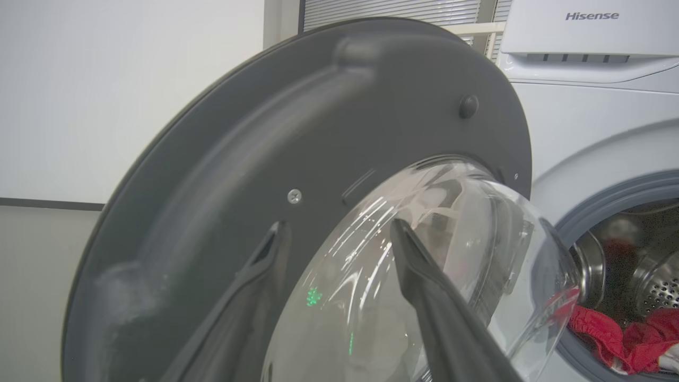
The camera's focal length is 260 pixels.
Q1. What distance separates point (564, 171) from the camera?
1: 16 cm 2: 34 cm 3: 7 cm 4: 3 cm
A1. 2

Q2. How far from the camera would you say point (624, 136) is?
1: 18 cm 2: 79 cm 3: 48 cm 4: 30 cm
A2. 4

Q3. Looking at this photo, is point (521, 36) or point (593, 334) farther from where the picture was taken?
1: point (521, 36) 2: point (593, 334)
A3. 2

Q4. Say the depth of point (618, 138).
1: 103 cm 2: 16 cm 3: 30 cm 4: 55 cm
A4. 3

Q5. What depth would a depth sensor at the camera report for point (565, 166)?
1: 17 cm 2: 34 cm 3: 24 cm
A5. 2

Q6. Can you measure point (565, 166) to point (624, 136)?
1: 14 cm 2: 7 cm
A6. 2

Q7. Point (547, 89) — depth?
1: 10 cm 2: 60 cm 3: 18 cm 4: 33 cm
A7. 4

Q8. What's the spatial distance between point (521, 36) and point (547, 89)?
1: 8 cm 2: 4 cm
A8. 1

